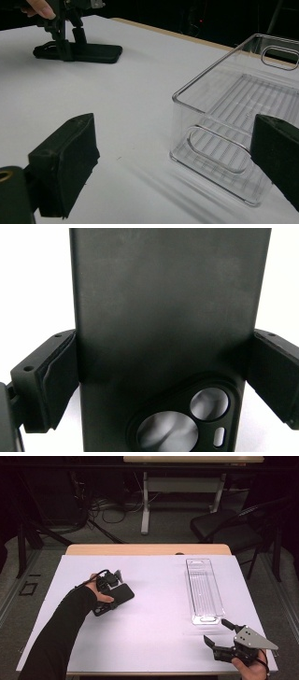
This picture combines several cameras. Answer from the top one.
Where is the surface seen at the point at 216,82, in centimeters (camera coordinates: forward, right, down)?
(25.0, 8.4, -3.7)

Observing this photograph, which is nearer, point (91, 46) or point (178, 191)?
point (178, 191)

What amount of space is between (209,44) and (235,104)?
0.332 m

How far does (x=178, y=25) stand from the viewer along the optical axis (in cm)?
178.4

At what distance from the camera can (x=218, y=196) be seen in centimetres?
17.8

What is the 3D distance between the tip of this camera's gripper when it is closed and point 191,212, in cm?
9.6

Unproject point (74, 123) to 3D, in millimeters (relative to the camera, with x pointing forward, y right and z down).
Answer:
(82, -30, 5)

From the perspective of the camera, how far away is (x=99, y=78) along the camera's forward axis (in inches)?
13.51

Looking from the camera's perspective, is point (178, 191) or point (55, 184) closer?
point (55, 184)

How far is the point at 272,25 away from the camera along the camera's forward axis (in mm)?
1404

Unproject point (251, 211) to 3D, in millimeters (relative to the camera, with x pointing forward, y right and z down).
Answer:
(167, 86, 84)

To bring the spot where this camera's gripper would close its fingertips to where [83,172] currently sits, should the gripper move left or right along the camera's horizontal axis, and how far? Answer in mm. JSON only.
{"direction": "left", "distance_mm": 38}

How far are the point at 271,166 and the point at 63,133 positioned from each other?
84 millimetres

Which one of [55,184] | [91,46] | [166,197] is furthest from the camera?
[91,46]

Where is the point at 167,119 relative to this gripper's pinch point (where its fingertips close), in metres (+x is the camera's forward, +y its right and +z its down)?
(0.151, 0.011, 0.001)

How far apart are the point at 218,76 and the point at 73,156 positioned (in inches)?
8.70

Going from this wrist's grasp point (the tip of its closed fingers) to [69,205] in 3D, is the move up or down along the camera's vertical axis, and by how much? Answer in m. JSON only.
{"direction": "down", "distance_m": 0.023}

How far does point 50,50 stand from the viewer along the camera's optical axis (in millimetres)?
403

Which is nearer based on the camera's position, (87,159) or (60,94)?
(87,159)

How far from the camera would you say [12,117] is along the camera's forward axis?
260 millimetres

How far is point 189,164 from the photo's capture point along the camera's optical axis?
0.658ft

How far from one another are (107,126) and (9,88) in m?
0.181

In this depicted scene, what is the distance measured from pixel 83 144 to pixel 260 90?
322mm

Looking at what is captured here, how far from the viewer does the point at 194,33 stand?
2033 mm

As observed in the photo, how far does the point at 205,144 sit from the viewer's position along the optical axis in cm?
22.5

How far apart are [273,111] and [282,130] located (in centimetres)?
23.1

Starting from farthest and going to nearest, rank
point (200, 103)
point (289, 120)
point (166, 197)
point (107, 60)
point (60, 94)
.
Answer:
point (107, 60) → point (60, 94) → point (289, 120) → point (200, 103) → point (166, 197)
